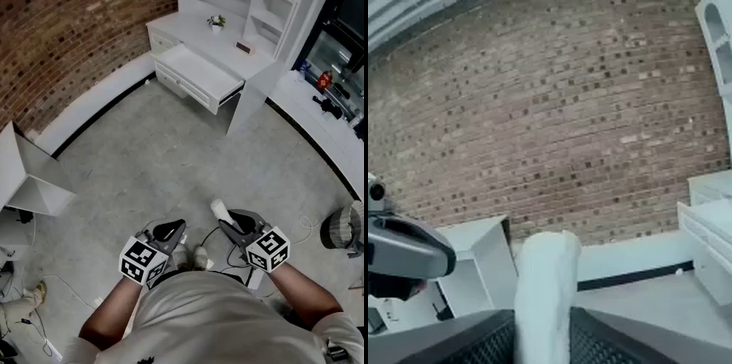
lens-to-small white roll at (548, 307) distance:
0.10m
the spot at pixel (722, 154) depth:
1.45m
farther from lens, the spot at pixel (573, 202) or the spot at pixel (489, 243):
the spot at pixel (573, 202)
camera range to the spot at pixel (628, 187):
1.58m
depth of the spot at pixel (440, 203):
1.78m
